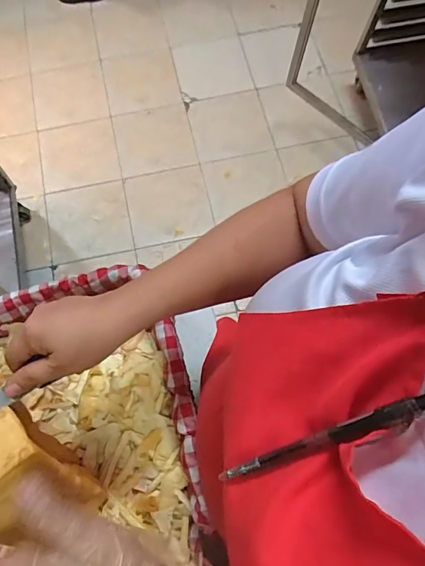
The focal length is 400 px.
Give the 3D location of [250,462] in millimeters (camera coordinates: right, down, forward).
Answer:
(23, 112, 244)

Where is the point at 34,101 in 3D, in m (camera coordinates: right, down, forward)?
(-0.724, -0.726, 1.603)

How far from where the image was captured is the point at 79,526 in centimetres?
28.5

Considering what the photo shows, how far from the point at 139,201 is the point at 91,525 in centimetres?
129.2

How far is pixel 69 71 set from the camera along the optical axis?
154.4 centimetres

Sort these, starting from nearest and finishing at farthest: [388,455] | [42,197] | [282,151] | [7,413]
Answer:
[388,455]
[7,413]
[42,197]
[282,151]

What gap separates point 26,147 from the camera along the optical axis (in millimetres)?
1469

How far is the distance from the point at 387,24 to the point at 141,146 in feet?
3.164

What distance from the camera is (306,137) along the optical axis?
1.556 meters

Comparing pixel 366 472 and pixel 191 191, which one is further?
pixel 191 191

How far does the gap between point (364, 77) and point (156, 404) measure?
144.6 centimetres

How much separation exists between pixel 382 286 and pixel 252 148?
1438mm

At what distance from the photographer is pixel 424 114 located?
0.271 meters

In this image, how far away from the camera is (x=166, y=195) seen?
1.493 metres

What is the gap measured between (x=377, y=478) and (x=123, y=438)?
36.3 cm

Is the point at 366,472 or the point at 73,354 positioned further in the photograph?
the point at 73,354

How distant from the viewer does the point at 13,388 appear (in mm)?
333

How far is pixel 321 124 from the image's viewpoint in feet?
4.986

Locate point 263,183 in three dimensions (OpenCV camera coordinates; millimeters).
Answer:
(176, -356, 1485)

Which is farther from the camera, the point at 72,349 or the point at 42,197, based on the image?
the point at 42,197

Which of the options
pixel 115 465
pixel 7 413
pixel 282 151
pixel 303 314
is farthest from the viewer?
pixel 282 151

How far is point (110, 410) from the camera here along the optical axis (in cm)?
50.3

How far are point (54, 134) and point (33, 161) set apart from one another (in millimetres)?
128
